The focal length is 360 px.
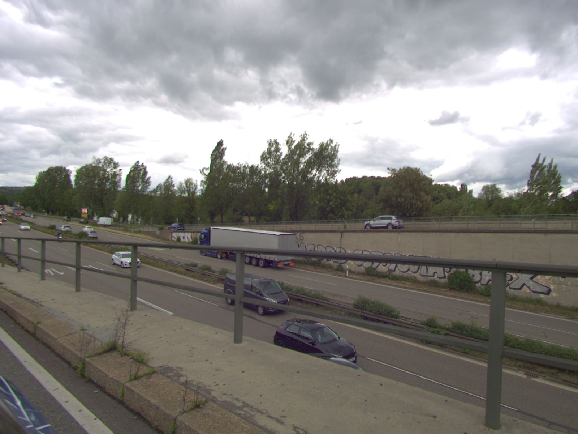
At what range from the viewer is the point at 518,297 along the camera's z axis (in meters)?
28.4

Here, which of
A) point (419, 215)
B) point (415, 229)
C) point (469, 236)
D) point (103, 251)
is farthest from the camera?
point (103, 251)

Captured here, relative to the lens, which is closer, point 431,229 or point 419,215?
point 431,229

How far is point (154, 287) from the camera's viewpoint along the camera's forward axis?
30.0 meters

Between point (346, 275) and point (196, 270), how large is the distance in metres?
15.5

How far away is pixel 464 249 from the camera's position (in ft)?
104

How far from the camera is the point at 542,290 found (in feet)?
90.5

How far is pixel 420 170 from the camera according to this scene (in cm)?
4591

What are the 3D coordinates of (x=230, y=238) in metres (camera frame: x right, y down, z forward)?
(-7.40, 2.61, 45.83)

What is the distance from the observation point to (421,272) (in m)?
34.3

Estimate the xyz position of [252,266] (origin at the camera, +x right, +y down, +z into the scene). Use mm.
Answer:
(-4337, 5742, 43544)

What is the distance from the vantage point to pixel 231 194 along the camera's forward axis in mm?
63607

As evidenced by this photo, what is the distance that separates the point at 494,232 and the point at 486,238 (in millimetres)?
863

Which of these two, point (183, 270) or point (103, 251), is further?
point (103, 251)

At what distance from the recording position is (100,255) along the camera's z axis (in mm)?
48195

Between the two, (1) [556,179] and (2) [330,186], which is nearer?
(1) [556,179]

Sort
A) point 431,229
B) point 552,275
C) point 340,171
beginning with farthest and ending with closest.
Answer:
point 340,171 > point 431,229 > point 552,275

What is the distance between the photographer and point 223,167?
73.3 metres

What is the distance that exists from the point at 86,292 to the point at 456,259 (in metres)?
30.6

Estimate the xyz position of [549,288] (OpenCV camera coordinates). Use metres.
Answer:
(20.14, 5.33, 27.27)

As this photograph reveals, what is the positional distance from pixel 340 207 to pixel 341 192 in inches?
119

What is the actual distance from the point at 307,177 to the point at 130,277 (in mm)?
38172

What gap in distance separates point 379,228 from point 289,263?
11.0m
